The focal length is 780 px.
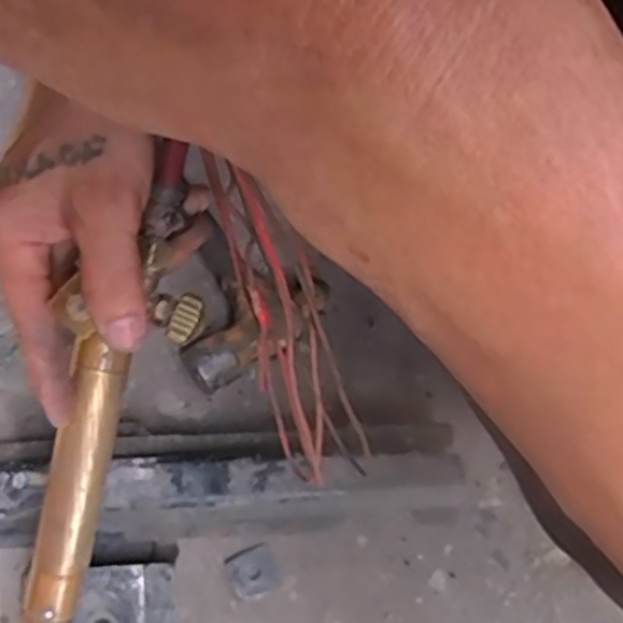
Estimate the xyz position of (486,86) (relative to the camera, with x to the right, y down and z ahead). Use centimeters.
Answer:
(2.3, -2.9, 10.3)

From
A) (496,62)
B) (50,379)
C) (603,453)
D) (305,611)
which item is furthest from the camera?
(305,611)

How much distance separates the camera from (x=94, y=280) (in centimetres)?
30.9

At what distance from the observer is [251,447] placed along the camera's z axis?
0.516 m

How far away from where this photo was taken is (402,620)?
21.30 inches

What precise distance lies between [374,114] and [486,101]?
0.58 inches

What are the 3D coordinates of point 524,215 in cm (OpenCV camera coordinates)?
(2.9, -1.3, 10.8)

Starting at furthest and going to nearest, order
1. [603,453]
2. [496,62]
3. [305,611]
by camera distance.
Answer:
[305,611] → [603,453] → [496,62]

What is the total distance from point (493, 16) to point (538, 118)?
0.014m

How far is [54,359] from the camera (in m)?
0.332

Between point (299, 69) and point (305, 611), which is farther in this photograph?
point (305, 611)

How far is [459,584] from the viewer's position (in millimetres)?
552

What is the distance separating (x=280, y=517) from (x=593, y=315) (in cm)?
42.2

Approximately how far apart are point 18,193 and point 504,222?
0.245m

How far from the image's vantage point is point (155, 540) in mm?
503

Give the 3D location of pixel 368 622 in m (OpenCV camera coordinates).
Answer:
(0.040, 0.220, 0.540)

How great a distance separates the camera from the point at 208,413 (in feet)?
1.906

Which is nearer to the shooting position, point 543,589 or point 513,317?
point 513,317

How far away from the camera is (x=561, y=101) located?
0.103 meters

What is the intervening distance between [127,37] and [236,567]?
0.478m

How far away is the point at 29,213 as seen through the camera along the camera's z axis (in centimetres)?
30.9
